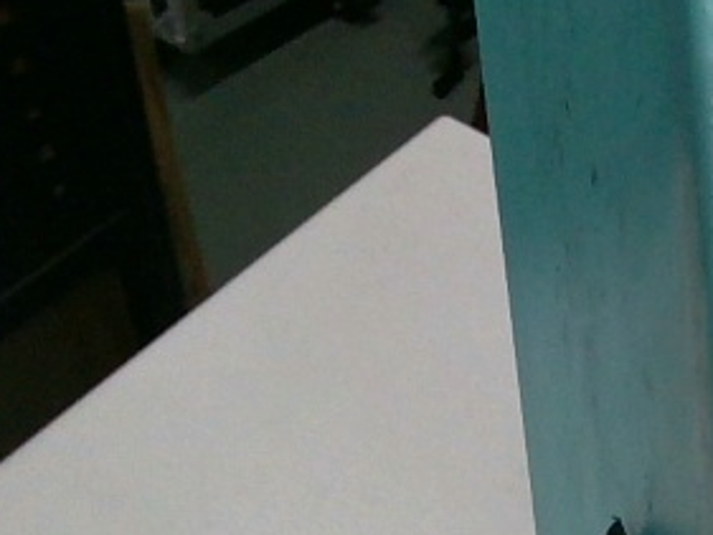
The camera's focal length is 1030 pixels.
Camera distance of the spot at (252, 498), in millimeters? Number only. 463
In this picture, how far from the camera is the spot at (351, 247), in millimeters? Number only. 609
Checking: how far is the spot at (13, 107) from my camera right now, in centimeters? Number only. 78.7
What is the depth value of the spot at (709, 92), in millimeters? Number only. 57
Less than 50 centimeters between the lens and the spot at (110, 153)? No.
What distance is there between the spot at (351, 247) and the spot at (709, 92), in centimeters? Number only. 55.2
